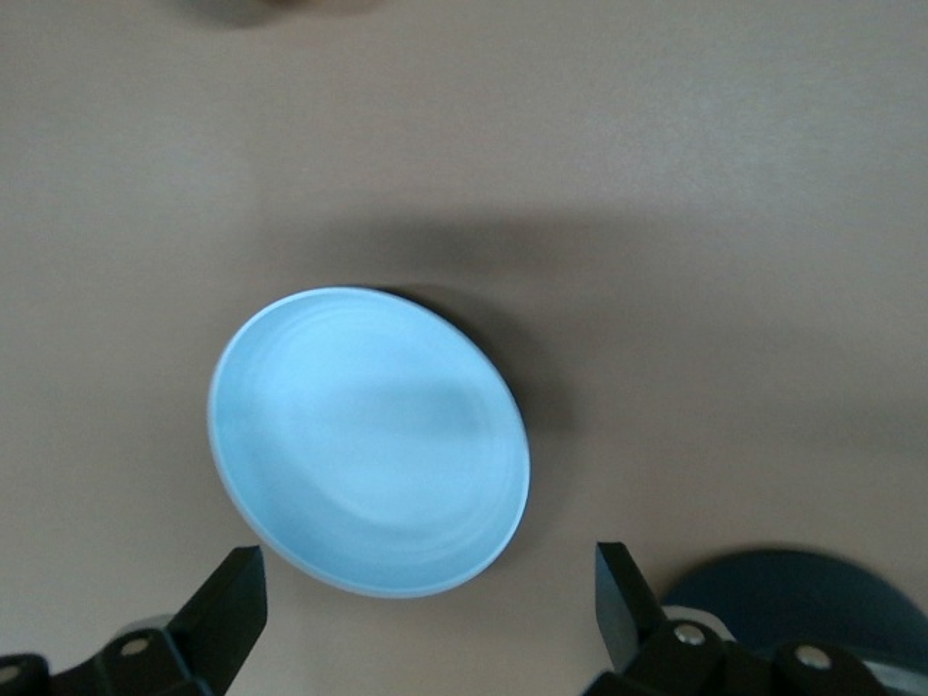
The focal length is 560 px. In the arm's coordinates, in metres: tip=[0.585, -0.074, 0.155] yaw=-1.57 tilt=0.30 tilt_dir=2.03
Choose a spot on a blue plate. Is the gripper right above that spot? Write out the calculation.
Blue plate: at (369, 438)
Spot straight below the gripper: (523, 384)
Gap right in the picture ≈ -0.095 m
Gap up in the picture ≈ -0.041 m
Picture right, in the arm's axes = (cos(yaw), sin(yaw)) = (cos(-1.57), sin(-1.57)) = (0.001, -1.000)
Picture up, in the arm's axes = (-sin(yaw), cos(yaw)) = (1.000, 0.001)
Move = gap right * picture right + gap up * picture up = -0.095 * (0.001, -1.000) + (-0.041) * (1.000, 0.001) = (-0.041, 0.095) m
New position = tip + move = (0.585, -0.074) + (-0.041, 0.095) = (0.544, 0.021) m
Distance to move = sqrt((-0.041)^2 + 0.095^2) = 0.103 m
Lined up (within 0.02 m)? 0.103 >= 0.02, so no
